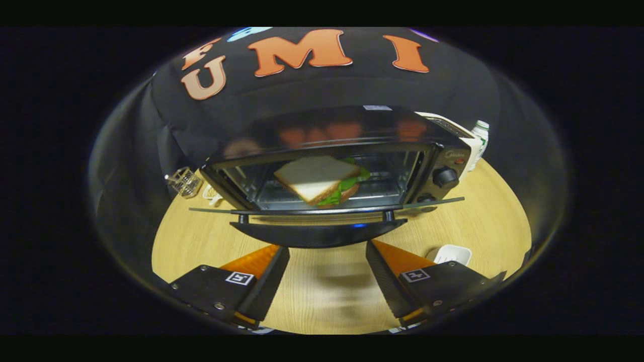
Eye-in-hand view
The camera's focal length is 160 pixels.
[INFO] the small white dish @ column 453, row 253 camera range (centimetres): 19.8
[INFO] point column 258, row 201 camera distance (centimetres): 29.1
[INFO] nearer item, point column 256, row 290 vs point column 428, row 163: point column 256, row 290
